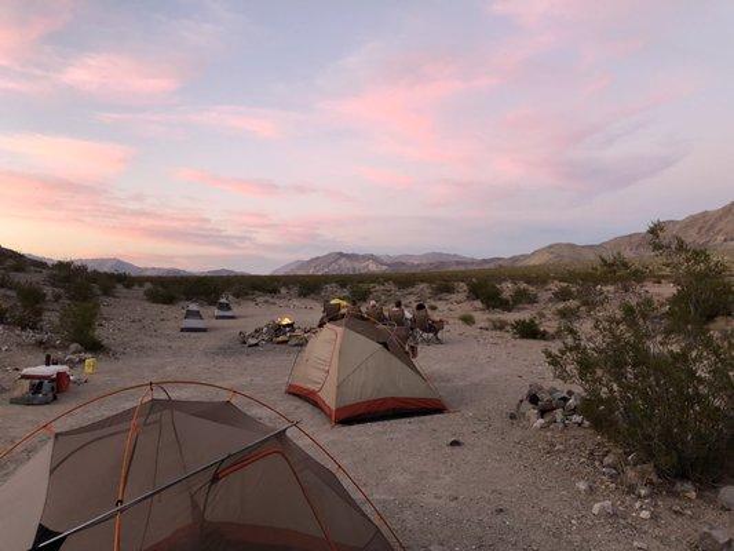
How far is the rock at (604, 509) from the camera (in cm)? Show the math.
Edge pixels: (591, 509), (615, 508)
True size ≈ 27.9 cm
Apparent size = √((615 - 591)² + (509 - 508)²) = 24 px
Focal length ≈ 560 px
Distance = focal length × true size / apparent size = 560 × 27.9 / 24 = 651.0 cm
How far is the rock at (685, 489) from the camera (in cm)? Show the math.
Edge pixels: (673, 487), (697, 493)
True size ≈ 30.0 cm
Apparent size = √((697 - 673)² + (493 - 487)²) = 25 px
Distance = focal length × true size / apparent size = 560 × 30.0 / 25 = 672.0 cm
